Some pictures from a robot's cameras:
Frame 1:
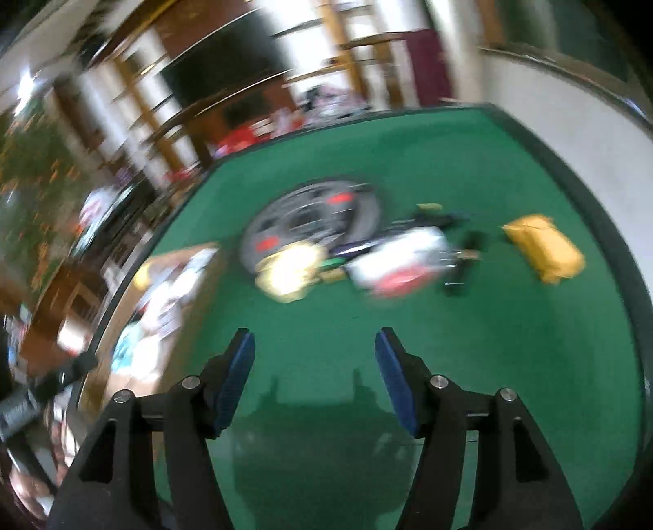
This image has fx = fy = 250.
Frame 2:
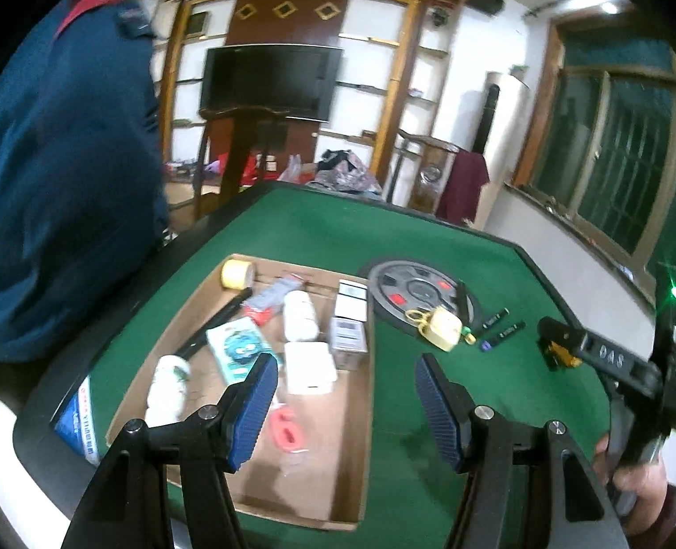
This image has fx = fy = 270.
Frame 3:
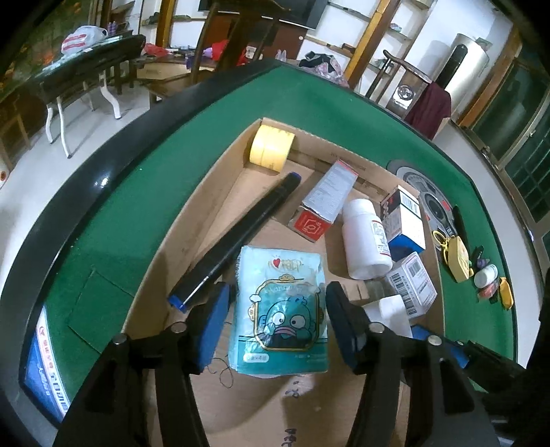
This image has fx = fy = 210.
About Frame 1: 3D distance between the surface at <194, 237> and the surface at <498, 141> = 0.61 metres
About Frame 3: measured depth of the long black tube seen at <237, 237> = 0.14 metres
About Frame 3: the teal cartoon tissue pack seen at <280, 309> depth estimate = 0.11 metres
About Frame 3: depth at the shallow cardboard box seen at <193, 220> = 0.12 metres
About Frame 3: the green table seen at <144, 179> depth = 0.15 metres
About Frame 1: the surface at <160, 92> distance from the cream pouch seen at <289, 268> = 2.82 metres
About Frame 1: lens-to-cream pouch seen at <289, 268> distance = 0.27 metres
